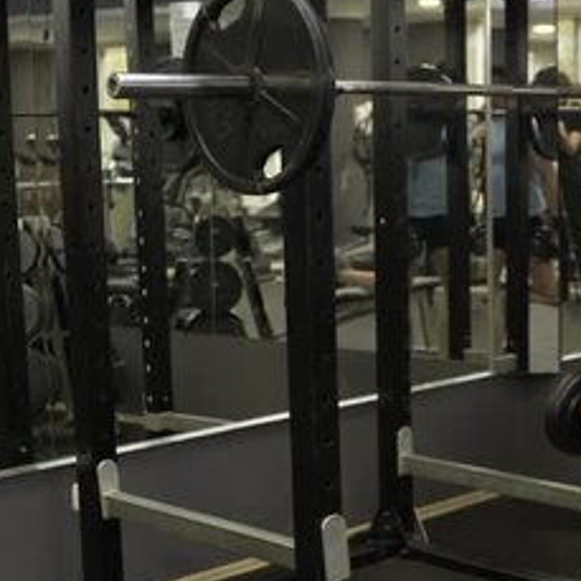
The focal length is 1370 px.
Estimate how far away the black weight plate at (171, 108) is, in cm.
402.0
